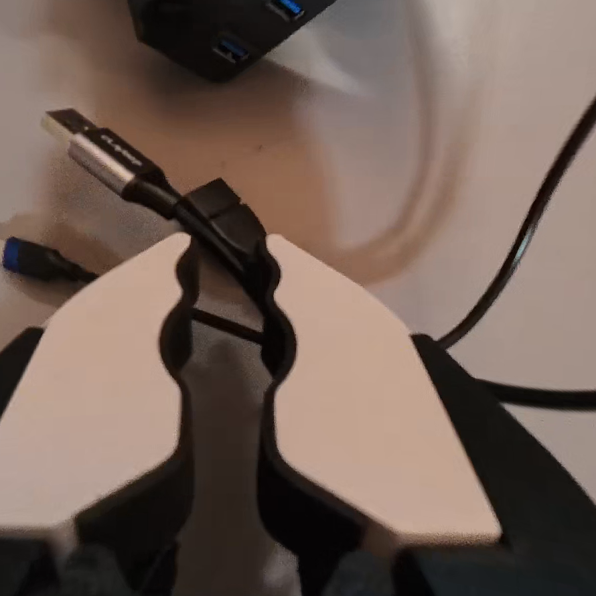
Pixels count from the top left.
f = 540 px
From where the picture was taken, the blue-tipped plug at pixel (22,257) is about 16 cm away.
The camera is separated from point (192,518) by 16 cm.
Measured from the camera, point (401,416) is 8 cm away.
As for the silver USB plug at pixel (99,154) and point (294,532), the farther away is the silver USB plug at pixel (99,154).
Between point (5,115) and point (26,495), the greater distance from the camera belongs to point (5,115).
